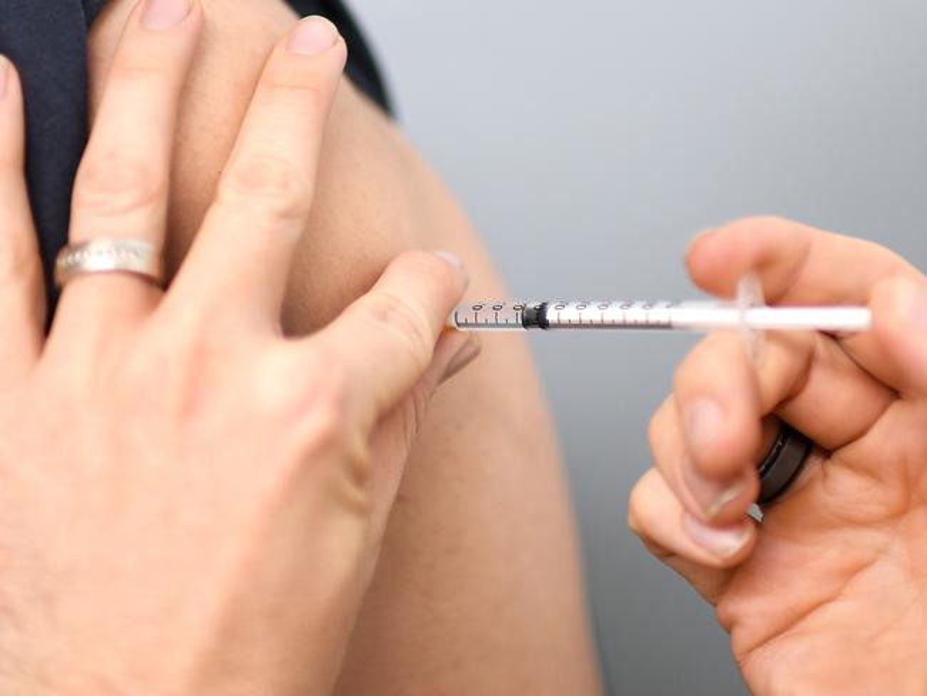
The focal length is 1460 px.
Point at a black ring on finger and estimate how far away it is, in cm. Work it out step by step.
Location: (783, 464)
Opposite edges: (762, 504), (799, 432)
Apparent size = sqrt((799 - 762)^2 + (504 - 432)^2) = 81 px
True size: about 1.7 cm
Distance = focal length * true size / apparent size = 1460 * 1.7 / 81 = 30.6 cm
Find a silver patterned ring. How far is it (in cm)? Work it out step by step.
Location: (109, 260)
Opposite edges: (54, 263), (160, 258)
Apparent size = sqrt((160 - 54)^2 + (263 - 258)^2) = 106 px
True size: about 2.1 cm
Distance = focal length * true size / apparent size = 1460 * 2.1 / 106 = 28.9 cm
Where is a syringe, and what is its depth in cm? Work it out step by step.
Location: (656, 315)
Opposite edges: (454, 315), (870, 318)
Apparent size = sqrt((870 - 454)^2 + (318 - 315)^2) = 416 px
True size: about 9.0 cm
Distance = focal length * true size / apparent size = 1460 * 9.0 / 416 = 31.6 cm
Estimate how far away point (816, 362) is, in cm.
30.7
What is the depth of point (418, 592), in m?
0.337
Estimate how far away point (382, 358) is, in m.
0.285
